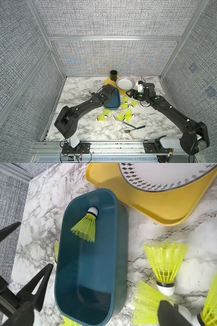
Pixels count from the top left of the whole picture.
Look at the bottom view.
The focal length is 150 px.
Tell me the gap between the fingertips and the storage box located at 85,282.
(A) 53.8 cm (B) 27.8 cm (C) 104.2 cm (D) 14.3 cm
(B)
